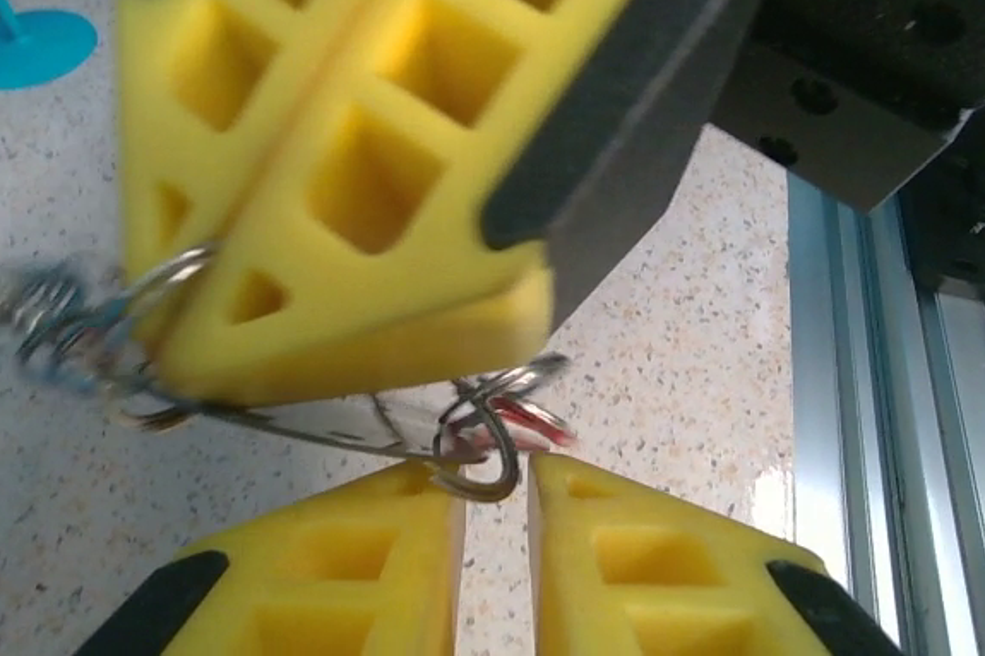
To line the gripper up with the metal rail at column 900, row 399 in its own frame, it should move 161 mm to the right and 103 mm down.
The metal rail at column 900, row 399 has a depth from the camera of 264 mm.
